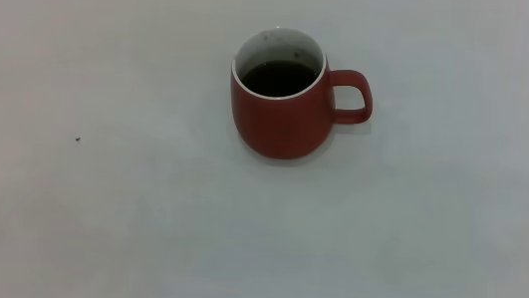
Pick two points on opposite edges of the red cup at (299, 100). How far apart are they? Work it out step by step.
Actual size ~ 11.1 cm
Edges: (260, 33), (323, 142)
Apparent size = sqrt((323 - 260)**2 + (142 - 33)**2) = 126 px
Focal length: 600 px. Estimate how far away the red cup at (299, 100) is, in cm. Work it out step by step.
Depth = focal length * actual size / apparent size = 600 * 11.1 / 126 = 52.9 cm
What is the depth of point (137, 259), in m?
0.522
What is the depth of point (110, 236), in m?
0.533
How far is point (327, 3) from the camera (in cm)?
67.5
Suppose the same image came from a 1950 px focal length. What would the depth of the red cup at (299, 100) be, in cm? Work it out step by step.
Depth = focal length * actual size / apparent size = 1950 * 11.1 / 126 = 171.8 cm
